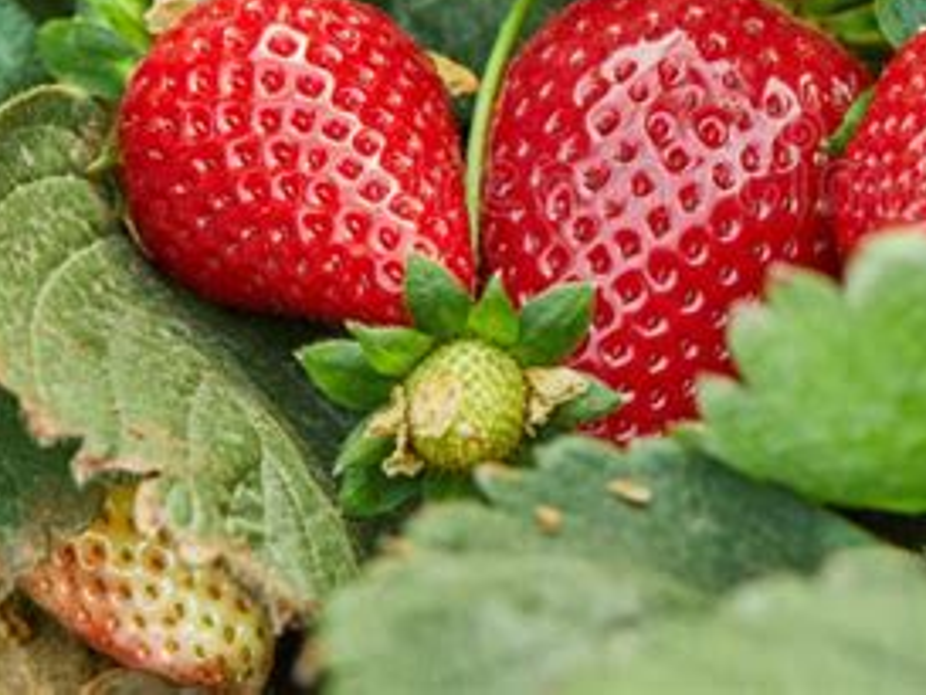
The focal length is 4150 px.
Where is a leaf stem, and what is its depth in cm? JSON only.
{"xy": [496, 86], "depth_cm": 41.2}
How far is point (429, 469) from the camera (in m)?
0.384
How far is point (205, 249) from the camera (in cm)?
39.8
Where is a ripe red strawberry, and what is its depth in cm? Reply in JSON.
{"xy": [663, 174], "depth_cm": 39.2}
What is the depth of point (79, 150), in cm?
40.3
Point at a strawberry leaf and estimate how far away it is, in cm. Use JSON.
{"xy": [147, 354], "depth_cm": 38.7}
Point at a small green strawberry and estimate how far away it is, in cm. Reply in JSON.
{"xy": [452, 384], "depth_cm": 37.8}
